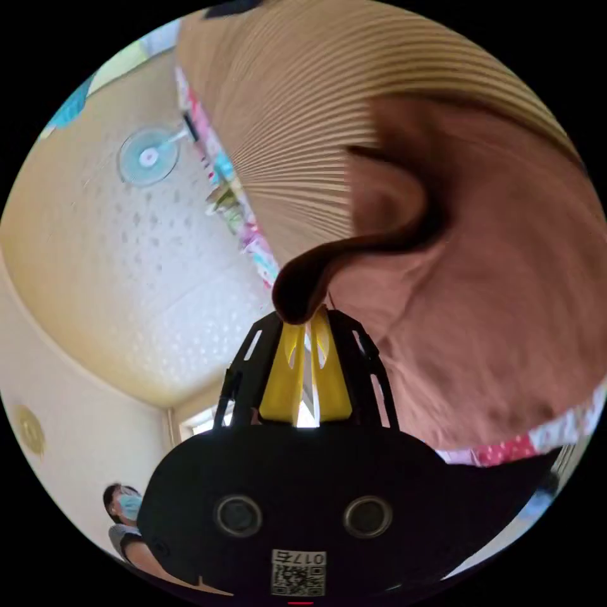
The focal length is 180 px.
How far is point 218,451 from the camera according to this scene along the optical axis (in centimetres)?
4.1

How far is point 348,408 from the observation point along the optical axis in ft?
0.197

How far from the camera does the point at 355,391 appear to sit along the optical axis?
66 millimetres

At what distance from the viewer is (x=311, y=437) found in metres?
0.046

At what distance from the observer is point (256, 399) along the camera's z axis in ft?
0.205

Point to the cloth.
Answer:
[301, 287]

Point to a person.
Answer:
(126, 512)

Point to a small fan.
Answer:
(148, 154)

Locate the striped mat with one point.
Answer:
[304, 114]

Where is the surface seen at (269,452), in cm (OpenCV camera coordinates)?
(-1.1, 4.2, 4.2)

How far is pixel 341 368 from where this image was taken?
7.4 centimetres

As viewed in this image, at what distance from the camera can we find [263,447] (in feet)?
0.142

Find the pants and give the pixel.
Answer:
(494, 329)

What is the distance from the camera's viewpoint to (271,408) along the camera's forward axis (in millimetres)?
61
